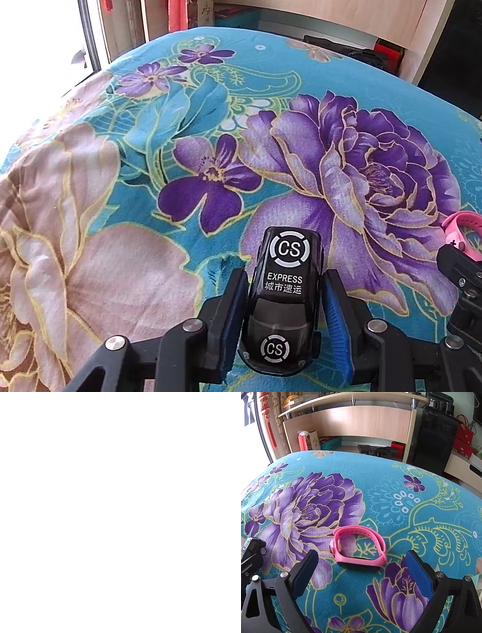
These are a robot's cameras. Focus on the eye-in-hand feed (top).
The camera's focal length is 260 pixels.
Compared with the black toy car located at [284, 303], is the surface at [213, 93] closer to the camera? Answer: No
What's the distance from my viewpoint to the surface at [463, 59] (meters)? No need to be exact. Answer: About 0.68 meters
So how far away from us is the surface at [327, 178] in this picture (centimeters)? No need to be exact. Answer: About 17 centimeters
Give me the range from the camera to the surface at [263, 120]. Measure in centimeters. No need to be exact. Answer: About 21 centimeters
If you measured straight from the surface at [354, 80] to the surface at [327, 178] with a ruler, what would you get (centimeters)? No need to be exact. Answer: About 16 centimeters
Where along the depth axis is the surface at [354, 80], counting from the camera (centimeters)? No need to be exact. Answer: About 26 centimeters
